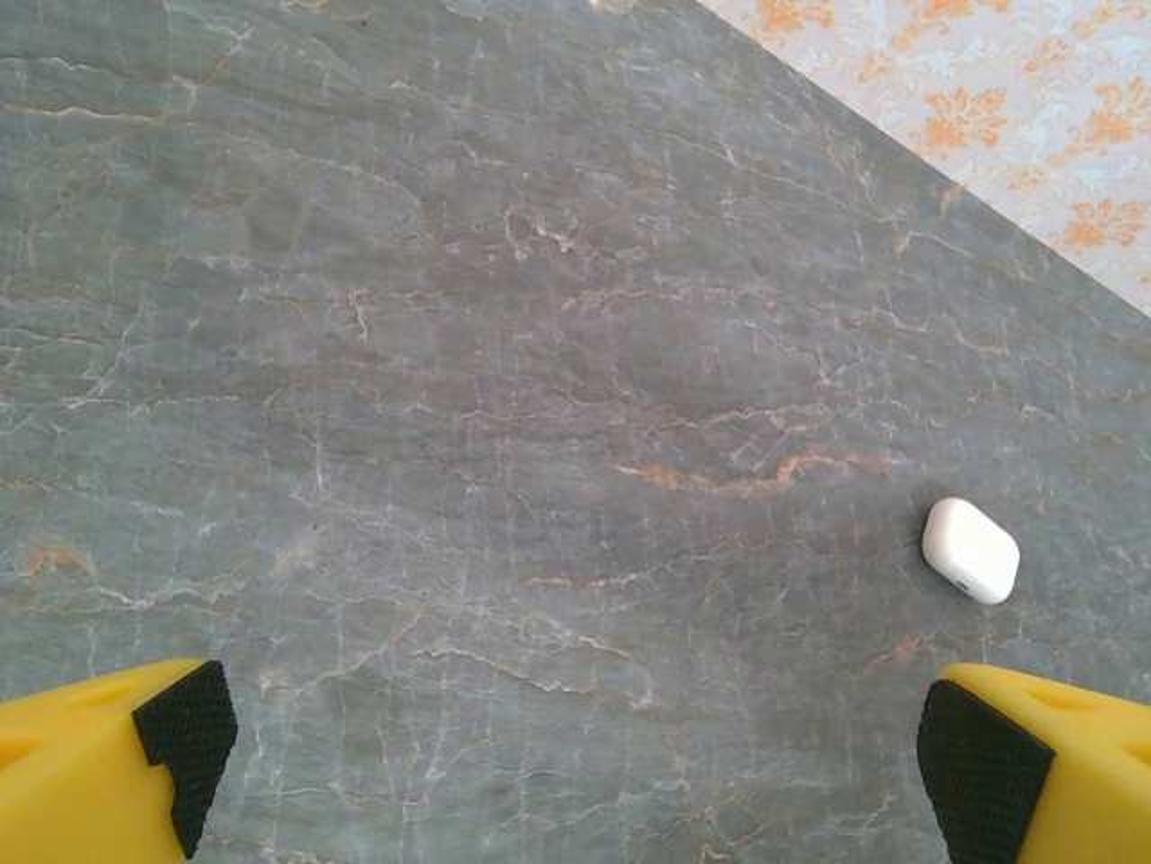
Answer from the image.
How broad is the white case at x=972, y=549? No need to be exact. Reply in plain English.
The white case at x=972, y=549 is roughly 6 centimetres across.

Can you tell how far the white case at x=972, y=549 is from the camera? No need to be exact. Reply in plain English.
Seen from the camera, the white case at x=972, y=549 lies at a depth of 38 centimetres.

